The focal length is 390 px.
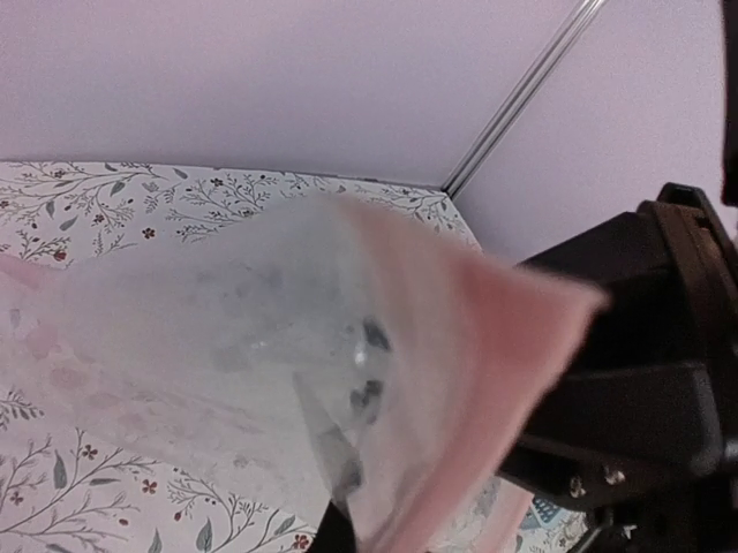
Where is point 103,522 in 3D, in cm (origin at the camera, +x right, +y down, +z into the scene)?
(-22.2, 21.1, 23.4)

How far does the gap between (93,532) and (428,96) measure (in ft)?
2.453

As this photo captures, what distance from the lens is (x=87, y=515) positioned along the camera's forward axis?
0.230 meters

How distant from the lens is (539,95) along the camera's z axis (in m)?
0.682

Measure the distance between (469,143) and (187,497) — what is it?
0.782m

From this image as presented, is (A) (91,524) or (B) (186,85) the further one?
(B) (186,85)

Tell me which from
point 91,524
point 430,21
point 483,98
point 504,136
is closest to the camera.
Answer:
point 91,524

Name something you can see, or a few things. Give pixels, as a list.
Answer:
- bag (219, 323)

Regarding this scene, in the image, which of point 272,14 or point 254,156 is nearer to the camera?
point 272,14

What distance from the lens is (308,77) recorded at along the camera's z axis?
1.705 feet

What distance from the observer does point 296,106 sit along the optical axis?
1.813 ft

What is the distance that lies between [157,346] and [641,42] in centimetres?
85.6

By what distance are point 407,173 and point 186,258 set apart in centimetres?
49.2

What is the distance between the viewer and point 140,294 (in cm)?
38.6

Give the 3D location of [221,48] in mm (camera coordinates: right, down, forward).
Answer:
(-186, -288, 429)

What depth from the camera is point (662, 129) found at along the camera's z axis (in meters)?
0.490

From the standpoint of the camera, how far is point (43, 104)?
1.174ft

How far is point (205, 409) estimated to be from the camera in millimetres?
353
